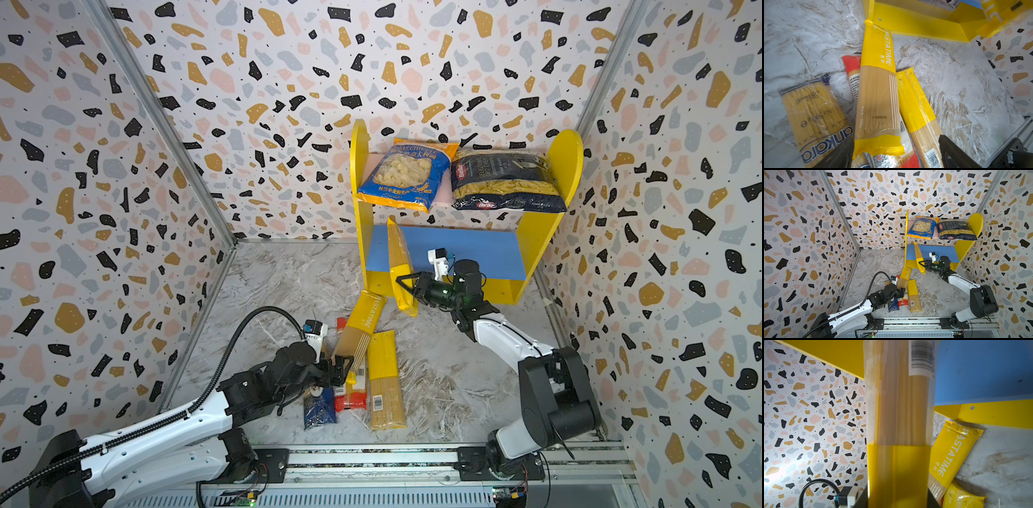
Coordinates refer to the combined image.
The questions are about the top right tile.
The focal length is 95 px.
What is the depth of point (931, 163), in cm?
20.0
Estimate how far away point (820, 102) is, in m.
0.16
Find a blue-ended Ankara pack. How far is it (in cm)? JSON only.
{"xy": [815, 110], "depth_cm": 15.7}
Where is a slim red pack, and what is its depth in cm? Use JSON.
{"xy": [851, 64], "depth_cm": 21.1}
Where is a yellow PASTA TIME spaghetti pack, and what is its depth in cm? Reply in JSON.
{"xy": [877, 87], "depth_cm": 18.6}
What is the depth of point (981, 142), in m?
0.30
